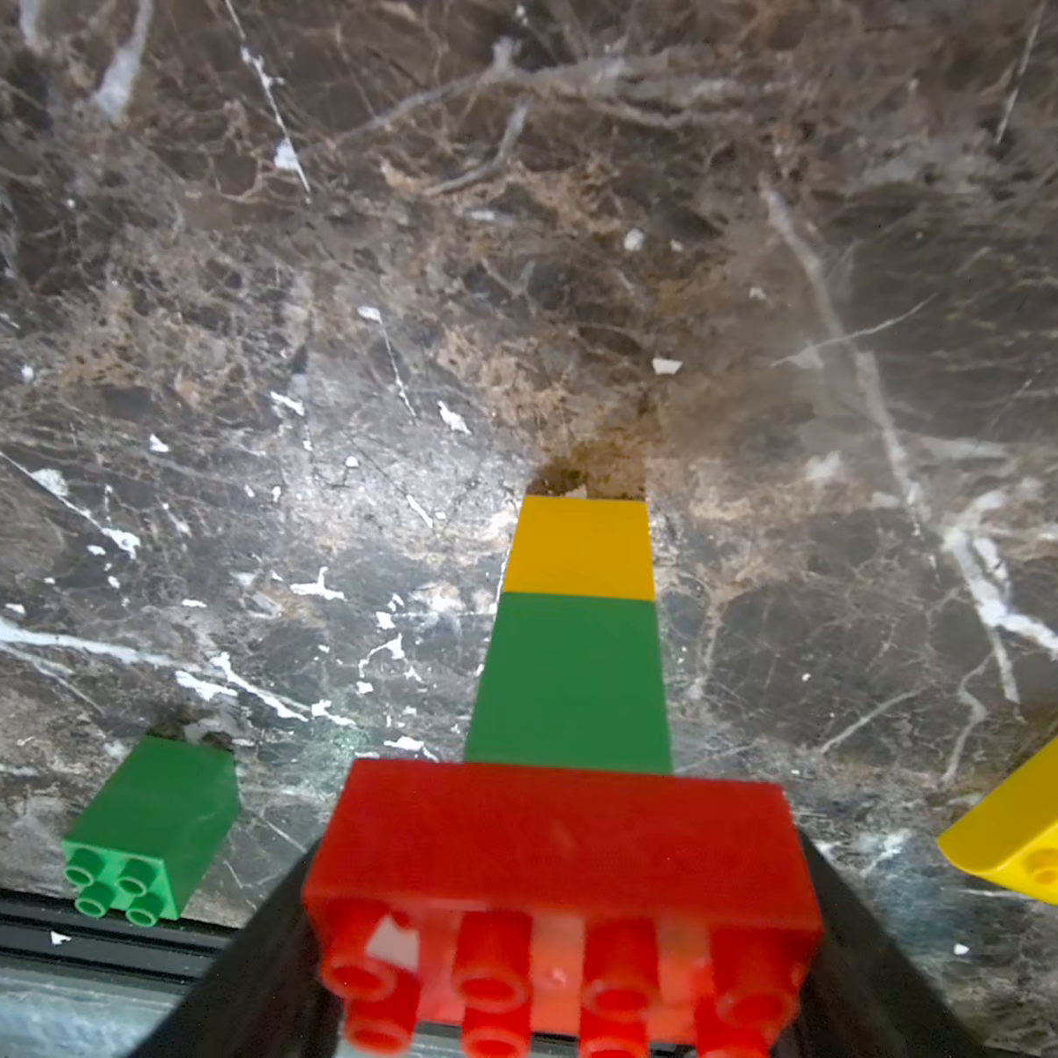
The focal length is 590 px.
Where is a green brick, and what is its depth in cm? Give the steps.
Pixel: (571, 707)
Endpoints: (481, 676), (663, 687)
Span in the image = sqrt((663 - 481)**2 + (687 - 676)**2) = 182 px
Real span ~ 3.2 cm
Distance from the camera = focal length * real span / span in the image = 590 * 3.2 / 182 = 10.4 cm
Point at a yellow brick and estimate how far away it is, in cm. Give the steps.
Pixel: (583, 541)
Endpoints: (514, 542), (650, 551)
Span in the image = sqrt((650 - 514)**2 + (551 - 542)**2) = 136 px
Real span ~ 3.1 cm
Distance from the camera = focal length * real span / span in the image = 590 * 3.1 / 136 = 13.4 cm
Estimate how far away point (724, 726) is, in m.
0.188
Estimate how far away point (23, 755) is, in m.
0.221
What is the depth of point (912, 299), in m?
0.127
